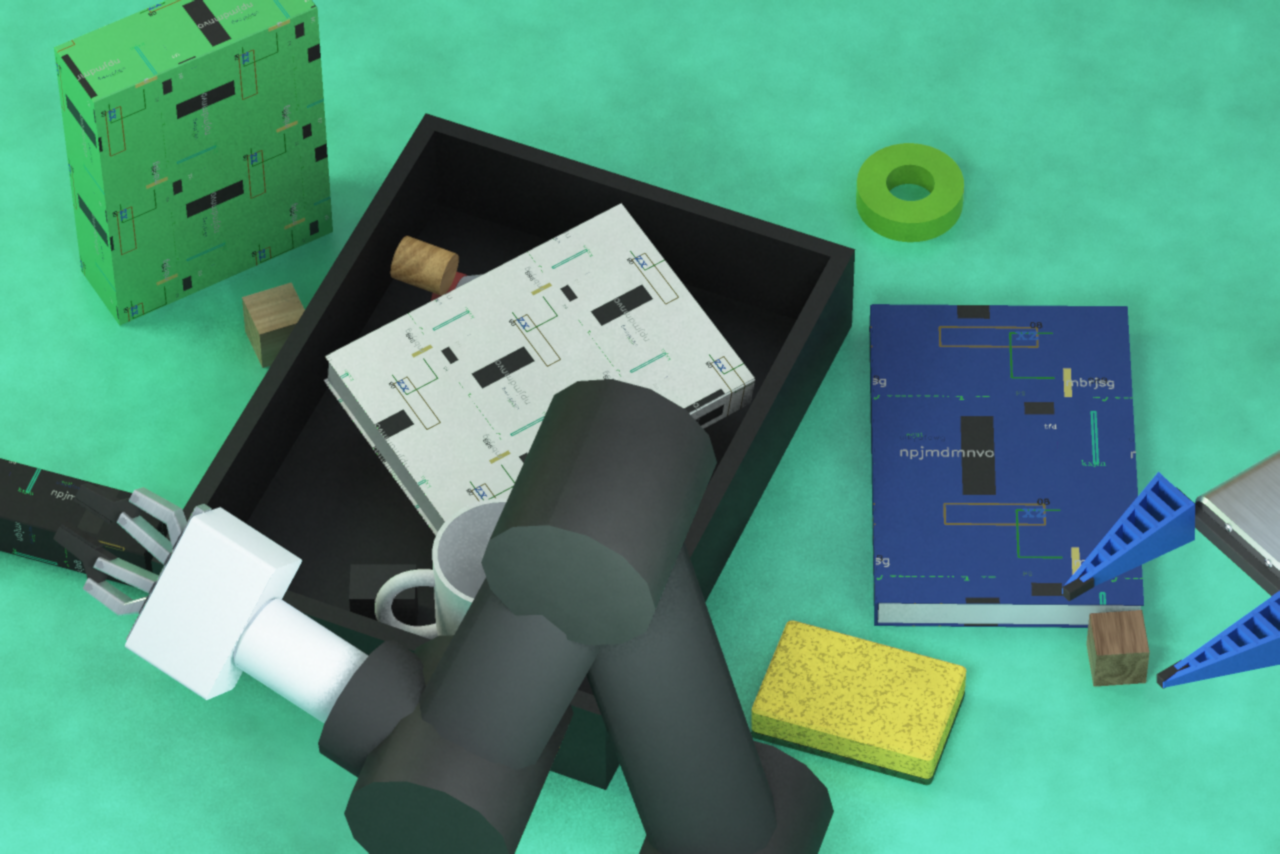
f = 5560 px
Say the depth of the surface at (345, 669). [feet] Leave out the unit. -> 10.1
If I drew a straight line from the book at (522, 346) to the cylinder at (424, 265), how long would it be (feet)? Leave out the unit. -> 0.3
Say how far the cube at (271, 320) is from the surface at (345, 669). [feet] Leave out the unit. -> 1.7
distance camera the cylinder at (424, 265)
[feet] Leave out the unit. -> 11.6
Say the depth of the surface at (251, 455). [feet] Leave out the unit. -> 11.3
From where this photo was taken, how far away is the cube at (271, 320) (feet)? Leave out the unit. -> 11.6
